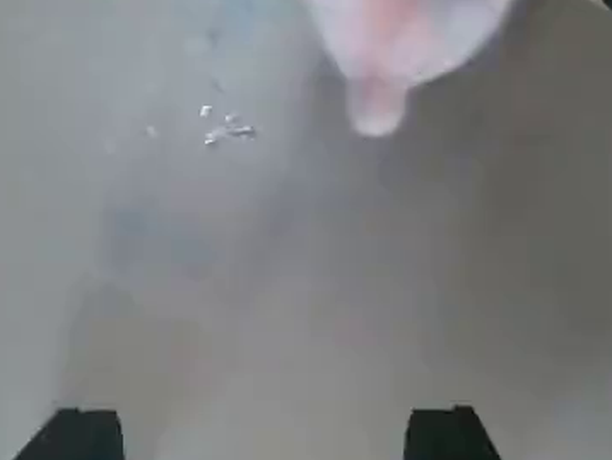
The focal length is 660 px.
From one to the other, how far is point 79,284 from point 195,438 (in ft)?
0.541

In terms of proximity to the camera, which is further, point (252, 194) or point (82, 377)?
point (82, 377)

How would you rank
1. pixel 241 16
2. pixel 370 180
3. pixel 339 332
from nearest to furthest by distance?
pixel 241 16, pixel 370 180, pixel 339 332

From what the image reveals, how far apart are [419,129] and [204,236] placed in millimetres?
177

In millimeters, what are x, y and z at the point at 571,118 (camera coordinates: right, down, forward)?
(188, -79, 464)

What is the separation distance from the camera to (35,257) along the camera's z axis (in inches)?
19.97

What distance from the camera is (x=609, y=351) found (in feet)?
1.733

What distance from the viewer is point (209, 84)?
1.506 ft

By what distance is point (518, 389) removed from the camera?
54.1 centimetres

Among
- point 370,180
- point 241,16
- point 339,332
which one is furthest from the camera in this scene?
point 339,332

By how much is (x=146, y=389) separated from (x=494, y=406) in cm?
28.8

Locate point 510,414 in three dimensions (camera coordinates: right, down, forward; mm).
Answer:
(170, 154, 550)

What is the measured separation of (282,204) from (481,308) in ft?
0.576

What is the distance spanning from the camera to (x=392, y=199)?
0.486 m

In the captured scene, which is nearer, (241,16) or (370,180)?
(241,16)

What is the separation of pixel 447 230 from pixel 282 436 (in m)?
0.225

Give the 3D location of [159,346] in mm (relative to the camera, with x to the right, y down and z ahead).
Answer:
(-117, 93, 532)

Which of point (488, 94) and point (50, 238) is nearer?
point (488, 94)

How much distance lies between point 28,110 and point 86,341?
0.613 feet

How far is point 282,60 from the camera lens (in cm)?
45.3

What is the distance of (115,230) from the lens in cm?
49.8

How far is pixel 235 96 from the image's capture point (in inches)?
18.18

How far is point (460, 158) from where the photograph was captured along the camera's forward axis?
18.69 inches
